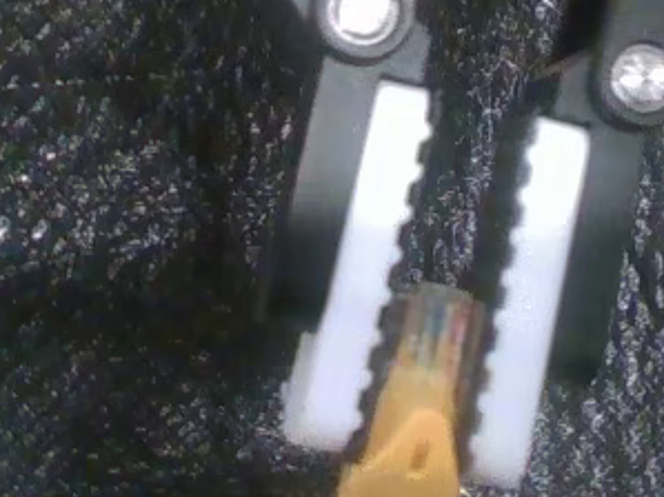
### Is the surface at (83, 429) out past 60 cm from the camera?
No.

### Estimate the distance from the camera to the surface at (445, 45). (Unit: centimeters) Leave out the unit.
47.3

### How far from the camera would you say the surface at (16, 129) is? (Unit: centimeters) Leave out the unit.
45.5

